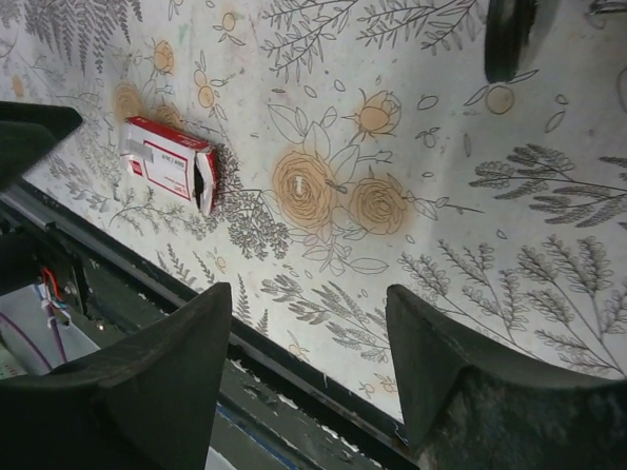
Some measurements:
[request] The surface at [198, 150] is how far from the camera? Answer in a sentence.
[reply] The depth is 22.5 cm.
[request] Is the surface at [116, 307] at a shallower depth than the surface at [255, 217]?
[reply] No
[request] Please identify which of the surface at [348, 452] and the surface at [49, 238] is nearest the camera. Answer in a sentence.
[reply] That would be the surface at [348, 452].
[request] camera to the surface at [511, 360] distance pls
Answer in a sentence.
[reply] I'd say 7.7 cm.
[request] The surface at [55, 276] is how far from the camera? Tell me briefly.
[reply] Roughly 44.5 cm from the viewpoint.
